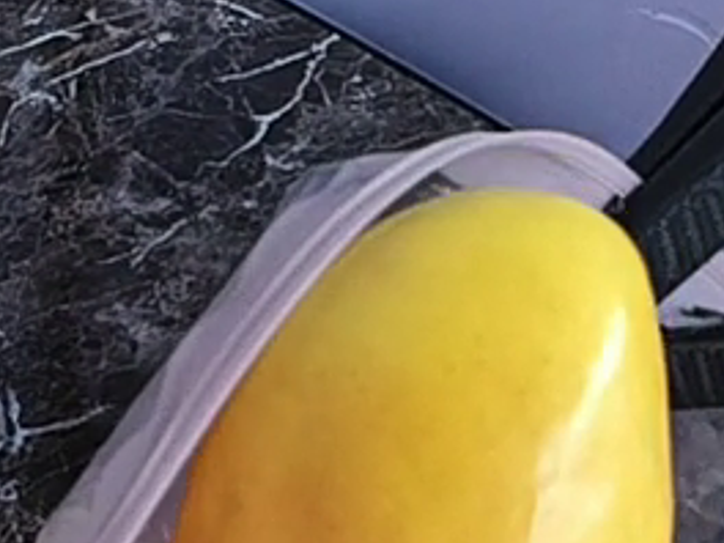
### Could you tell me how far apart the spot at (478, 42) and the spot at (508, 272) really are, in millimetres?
649

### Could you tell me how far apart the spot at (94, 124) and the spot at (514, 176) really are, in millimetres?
464

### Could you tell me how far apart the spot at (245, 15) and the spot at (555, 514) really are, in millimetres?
636

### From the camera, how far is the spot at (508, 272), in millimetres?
82

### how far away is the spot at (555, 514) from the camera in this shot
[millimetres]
73

